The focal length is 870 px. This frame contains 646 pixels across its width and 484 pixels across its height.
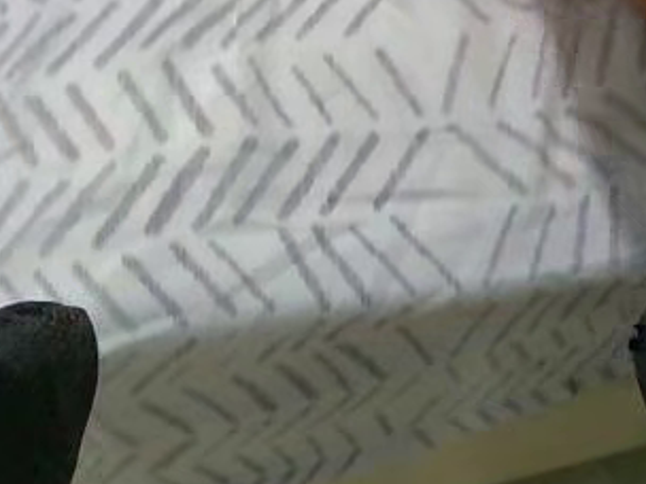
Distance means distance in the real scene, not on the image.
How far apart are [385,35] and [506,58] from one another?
0.04 meters

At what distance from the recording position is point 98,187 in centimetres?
29.6

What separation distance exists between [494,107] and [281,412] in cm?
14.7

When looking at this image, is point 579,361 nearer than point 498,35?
No

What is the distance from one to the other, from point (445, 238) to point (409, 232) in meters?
0.01

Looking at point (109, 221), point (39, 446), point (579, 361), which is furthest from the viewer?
point (579, 361)

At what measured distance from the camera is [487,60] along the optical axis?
0.32 metres

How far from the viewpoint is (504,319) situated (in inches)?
13.24

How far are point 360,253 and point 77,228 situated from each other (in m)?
0.10

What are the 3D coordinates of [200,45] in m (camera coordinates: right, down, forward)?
(-0.045, -0.072, 0.320)

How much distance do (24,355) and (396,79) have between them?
250mm

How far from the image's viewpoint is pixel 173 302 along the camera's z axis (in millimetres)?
288

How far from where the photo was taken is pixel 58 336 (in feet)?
0.30

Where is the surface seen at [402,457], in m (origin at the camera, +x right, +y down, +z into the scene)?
(0.039, 0.106, 0.427)

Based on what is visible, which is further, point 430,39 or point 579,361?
point 579,361

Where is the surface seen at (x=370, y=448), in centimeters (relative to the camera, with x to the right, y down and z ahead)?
(2.2, 9.7, 40.6)

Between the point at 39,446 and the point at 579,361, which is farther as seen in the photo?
the point at 579,361

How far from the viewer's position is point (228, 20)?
327mm

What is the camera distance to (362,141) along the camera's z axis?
1.005 ft

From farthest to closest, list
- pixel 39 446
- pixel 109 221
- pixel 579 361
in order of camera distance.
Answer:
pixel 579 361, pixel 109 221, pixel 39 446

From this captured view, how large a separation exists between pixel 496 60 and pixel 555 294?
90 millimetres

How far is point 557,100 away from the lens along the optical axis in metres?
0.31

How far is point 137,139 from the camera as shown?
30.3 centimetres
